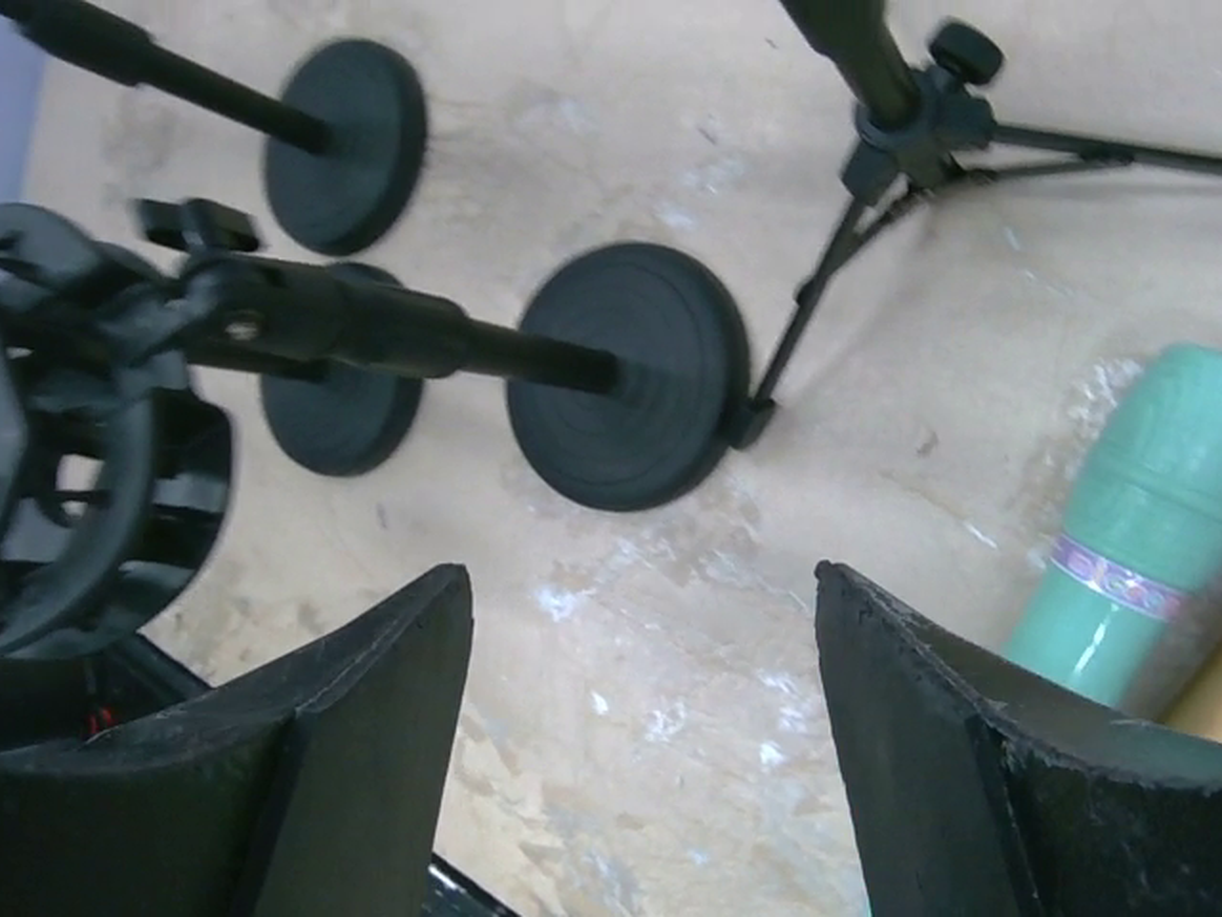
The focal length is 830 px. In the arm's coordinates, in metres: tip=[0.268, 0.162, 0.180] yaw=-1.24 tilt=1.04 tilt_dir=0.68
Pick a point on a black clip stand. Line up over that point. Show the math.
Black clip stand: pixel (925, 119)
Where the gripper would land: (878, 596)
Offset right in the image ≈ 0.039 m
Offset up in the image ≈ 0.127 m
Image right, in the arm's axes = (cos(yaw), sin(yaw)) = (cos(-1.24), sin(-1.24)) = (0.325, -0.946)
Image up, in the arm's axes = (-sin(yaw), cos(yaw)) = (0.946, 0.325)
Move = offset right * image right + offset up * image up = 0.039 * (0.325, -0.946) + 0.127 * (0.946, 0.325) = (0.133, 0.004) m
Target = tip + move = (0.268, 0.162) + (0.133, 0.004) = (0.401, 0.166) m
Length of the move = sqrt(0.133^2 + 0.004^2) = 0.133 m
Lined up to begin with (within 0.02 m)? 0.133 >= 0.02, so no
